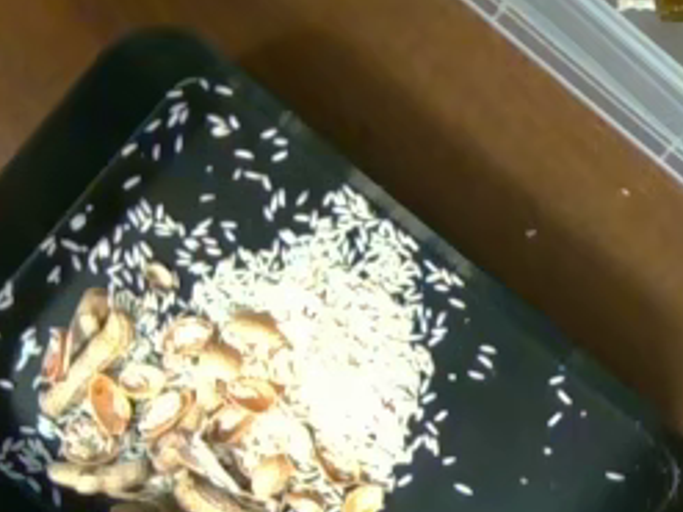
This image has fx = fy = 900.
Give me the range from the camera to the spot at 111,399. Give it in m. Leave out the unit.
0.366
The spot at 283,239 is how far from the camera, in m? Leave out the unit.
0.359
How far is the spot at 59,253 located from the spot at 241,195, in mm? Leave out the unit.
72
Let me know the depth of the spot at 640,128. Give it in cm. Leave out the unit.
33.5
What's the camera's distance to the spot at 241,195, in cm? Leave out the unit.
36.3
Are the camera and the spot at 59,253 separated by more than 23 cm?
yes
